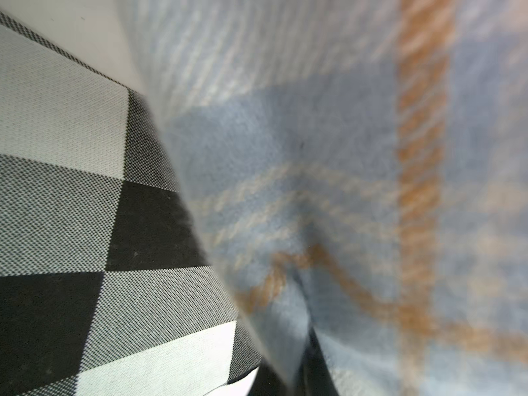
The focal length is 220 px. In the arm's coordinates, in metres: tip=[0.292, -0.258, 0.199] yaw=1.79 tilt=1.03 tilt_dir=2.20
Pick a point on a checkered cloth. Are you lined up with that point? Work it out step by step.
Checkered cloth: pixel (109, 314)
Going straight down, the gripper lands at: (121, 244)
Gap right in the image: about -0.013 m
Gap up in the image: about -0.053 m
Image right, in the arm's axes = (cos(yaw), sin(yaw)) = (cos(1.79), sin(1.79)) = (-0.217, 0.976)
Image up, in the arm's axes = (-sin(yaw), cos(yaw)) = (-0.976, -0.217)
Move = gap right * image right + gap up * image up = -0.013 * (-0.217, 0.976) + (-0.053) * (-0.976, -0.217) = (0.055, -0.001) m
Goal = tip + move = (0.292, -0.258) + (0.055, -0.001) = (0.347, -0.259) m
Distance to move = sqrt(0.055^2 + (-0.001)^2) = 0.055 m
Lined up (within 0.02 m)? 0.055 >= 0.02, so no
